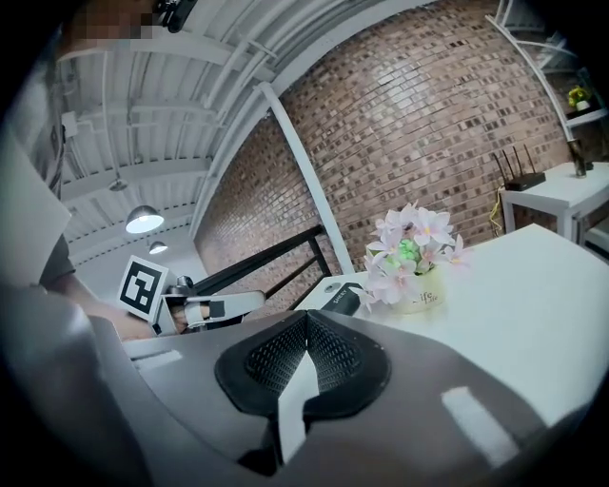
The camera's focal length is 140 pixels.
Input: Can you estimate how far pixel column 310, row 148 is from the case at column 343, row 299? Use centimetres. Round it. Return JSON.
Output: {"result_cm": 123}
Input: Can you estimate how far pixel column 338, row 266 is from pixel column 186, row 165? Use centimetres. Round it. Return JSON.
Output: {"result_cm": 282}
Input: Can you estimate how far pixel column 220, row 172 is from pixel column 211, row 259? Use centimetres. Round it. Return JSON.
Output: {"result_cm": 261}
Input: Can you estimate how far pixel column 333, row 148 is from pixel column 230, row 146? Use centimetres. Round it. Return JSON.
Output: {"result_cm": 158}
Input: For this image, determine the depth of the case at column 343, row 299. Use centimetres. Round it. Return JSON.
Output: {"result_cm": 31}
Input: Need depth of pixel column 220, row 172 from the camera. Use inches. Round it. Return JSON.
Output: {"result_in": 81}
